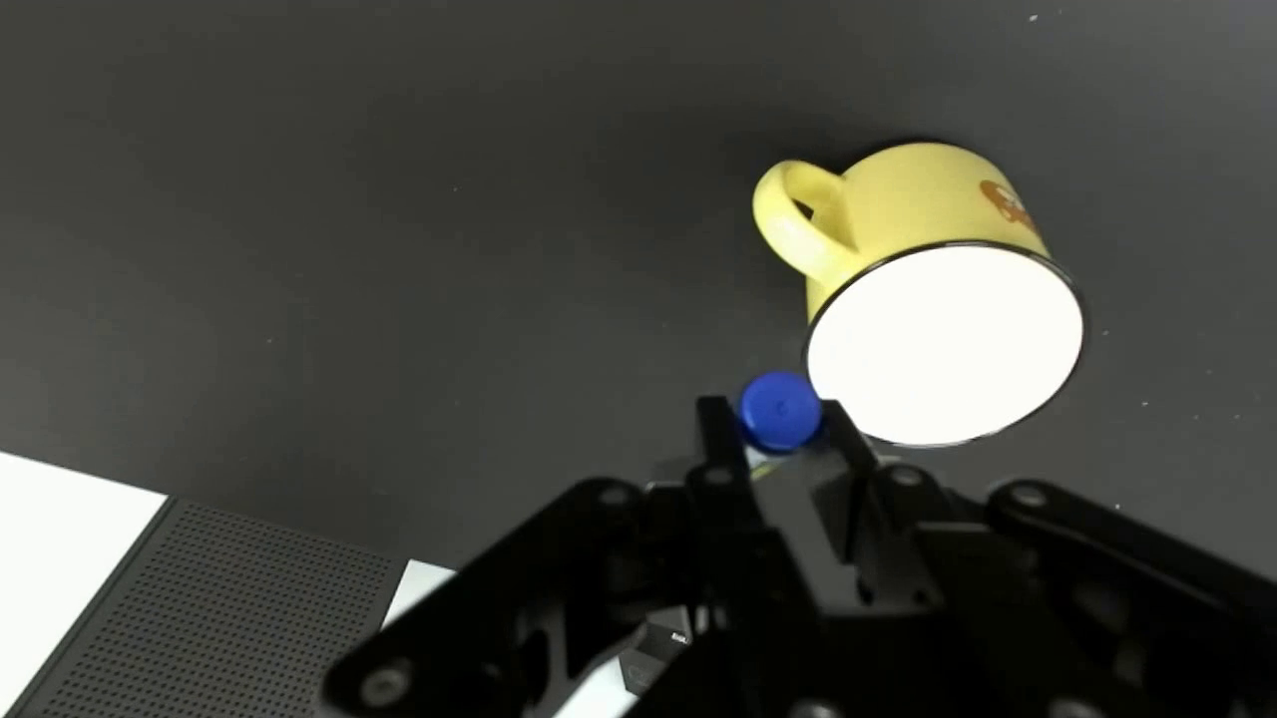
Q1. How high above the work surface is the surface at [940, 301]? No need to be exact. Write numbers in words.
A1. nine centimetres

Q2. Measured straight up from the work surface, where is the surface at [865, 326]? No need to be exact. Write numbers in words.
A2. nine centimetres

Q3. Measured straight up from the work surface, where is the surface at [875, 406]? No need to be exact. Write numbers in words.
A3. nine centimetres

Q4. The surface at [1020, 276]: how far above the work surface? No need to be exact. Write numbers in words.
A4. nine centimetres

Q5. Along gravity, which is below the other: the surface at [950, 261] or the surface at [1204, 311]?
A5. the surface at [1204, 311]

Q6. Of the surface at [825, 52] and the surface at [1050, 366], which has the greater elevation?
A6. the surface at [1050, 366]

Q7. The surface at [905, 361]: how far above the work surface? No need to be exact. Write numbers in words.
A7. nine centimetres

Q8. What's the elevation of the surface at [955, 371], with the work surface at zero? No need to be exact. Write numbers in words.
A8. nine centimetres

